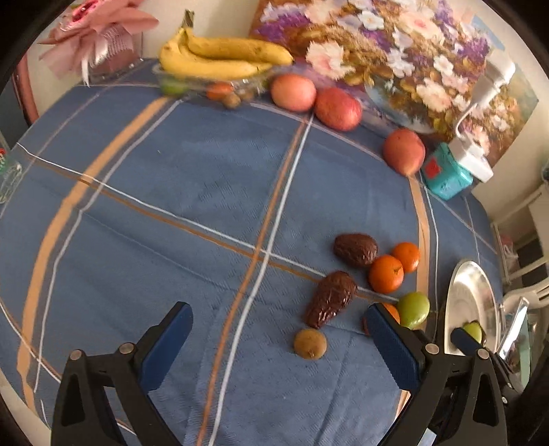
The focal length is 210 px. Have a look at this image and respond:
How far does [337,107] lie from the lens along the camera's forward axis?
256mm

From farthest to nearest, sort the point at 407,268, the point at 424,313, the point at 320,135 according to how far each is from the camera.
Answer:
1. the point at 320,135
2. the point at 407,268
3. the point at 424,313

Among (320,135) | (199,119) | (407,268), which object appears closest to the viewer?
(407,268)

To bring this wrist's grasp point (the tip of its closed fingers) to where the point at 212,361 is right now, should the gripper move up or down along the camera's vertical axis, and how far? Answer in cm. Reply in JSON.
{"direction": "down", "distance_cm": 5.7}

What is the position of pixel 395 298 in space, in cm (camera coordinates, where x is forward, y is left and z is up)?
(19.9, -12.9, -6.3)

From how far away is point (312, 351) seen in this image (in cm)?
14.1

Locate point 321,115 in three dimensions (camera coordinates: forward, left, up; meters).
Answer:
(0.278, -0.067, 0.193)

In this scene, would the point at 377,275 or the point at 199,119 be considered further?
the point at 199,119

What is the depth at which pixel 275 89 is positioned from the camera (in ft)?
0.84

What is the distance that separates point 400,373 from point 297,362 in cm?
10.5

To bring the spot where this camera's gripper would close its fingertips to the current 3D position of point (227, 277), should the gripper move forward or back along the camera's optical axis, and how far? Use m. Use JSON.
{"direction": "forward", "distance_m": 0.036}

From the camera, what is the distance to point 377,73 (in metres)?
0.24

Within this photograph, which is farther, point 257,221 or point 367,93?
point 367,93

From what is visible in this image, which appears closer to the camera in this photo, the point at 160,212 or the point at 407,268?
the point at 160,212

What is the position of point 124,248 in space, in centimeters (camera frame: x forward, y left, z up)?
(14.9, 13.5, -0.7)

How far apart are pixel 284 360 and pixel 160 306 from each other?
108 mm

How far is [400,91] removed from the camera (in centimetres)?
25.0

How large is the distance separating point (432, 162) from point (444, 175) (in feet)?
0.13

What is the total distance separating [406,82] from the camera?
9.11 inches

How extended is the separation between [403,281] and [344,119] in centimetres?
23.8

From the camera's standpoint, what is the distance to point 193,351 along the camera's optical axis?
0.14m

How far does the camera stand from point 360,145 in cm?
29.3

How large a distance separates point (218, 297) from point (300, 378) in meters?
0.10

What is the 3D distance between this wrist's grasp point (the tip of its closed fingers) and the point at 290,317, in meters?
0.05

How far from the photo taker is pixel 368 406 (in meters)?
0.14

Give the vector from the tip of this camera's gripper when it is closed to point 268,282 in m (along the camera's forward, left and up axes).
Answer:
(0.043, 0.007, 0.000)

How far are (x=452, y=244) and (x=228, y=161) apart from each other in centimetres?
35.7
